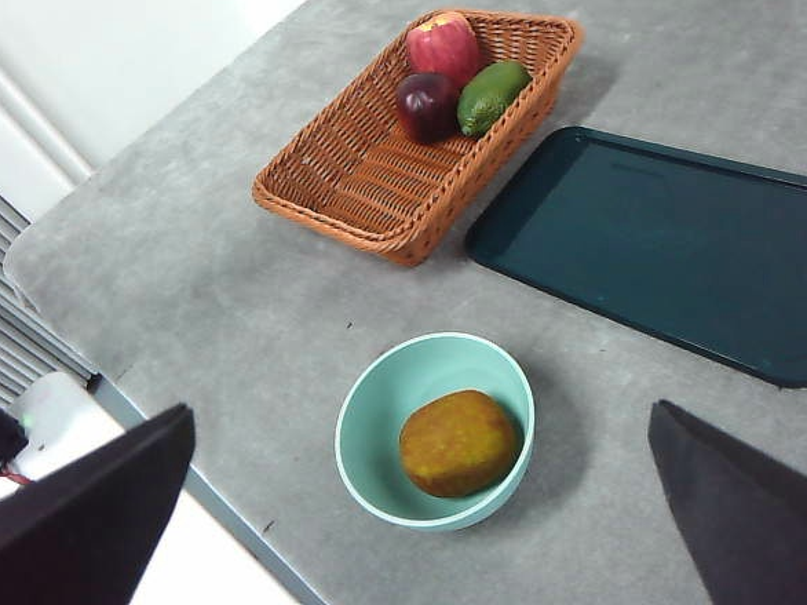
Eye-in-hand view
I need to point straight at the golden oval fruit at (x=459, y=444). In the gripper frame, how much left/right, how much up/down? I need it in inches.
0.8 inches to the right and 5.9 inches down
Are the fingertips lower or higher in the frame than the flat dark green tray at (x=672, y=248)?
Lower
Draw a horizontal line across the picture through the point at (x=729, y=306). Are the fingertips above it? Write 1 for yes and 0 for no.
0
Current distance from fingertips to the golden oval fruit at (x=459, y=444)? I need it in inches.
9.7 inches
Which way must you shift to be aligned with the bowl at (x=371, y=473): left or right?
Left
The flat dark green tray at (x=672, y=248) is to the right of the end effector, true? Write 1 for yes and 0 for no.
1
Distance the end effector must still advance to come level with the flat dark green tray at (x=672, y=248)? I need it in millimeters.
317 millimeters
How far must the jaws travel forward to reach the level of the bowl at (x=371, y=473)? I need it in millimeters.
207 millimeters
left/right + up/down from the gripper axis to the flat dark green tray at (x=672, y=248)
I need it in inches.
7.1 inches to the right and 2.9 inches down
